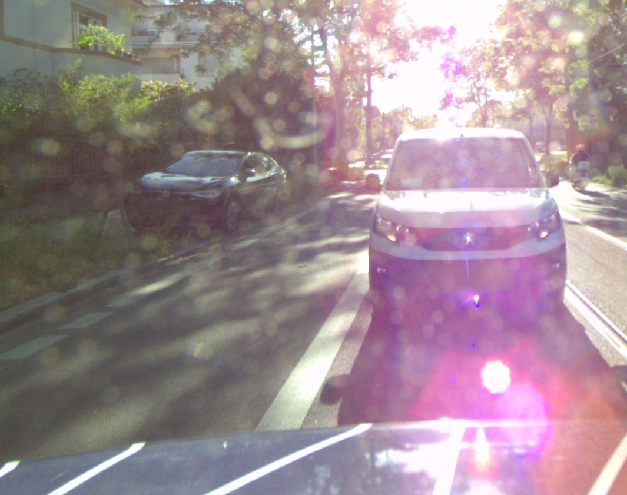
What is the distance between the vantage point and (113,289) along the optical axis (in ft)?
25.4

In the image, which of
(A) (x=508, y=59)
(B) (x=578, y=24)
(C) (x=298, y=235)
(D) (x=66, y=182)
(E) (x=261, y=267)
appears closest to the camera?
(E) (x=261, y=267)

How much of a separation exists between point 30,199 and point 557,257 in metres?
11.4

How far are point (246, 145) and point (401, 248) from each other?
20.9m

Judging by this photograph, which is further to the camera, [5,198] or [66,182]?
[66,182]

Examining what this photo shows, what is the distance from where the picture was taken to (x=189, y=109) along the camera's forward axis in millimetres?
24528

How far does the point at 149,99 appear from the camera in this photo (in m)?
23.5

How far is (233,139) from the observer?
28.7 m

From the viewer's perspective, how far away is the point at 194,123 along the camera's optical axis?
79.2 feet

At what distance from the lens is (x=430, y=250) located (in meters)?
4.25

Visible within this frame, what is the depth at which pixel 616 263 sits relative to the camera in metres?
6.76

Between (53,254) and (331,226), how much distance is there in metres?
5.16

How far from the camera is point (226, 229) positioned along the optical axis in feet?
37.1

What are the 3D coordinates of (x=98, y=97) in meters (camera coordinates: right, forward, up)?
(-6.76, 19.64, 5.04)

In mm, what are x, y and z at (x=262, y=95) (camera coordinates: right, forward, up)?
(-2447, 28865, 7917)

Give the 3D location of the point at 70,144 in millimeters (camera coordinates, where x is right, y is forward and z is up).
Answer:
(-5245, 13925, 2454)

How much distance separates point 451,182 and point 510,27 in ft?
78.2

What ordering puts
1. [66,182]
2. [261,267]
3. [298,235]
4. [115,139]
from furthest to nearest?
[115,139] > [66,182] > [298,235] > [261,267]

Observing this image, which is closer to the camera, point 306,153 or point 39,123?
point 39,123

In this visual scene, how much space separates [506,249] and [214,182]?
811 cm

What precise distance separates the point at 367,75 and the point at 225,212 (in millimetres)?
32875

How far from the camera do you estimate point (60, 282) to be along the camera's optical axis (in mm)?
7637

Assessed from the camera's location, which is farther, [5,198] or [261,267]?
[5,198]
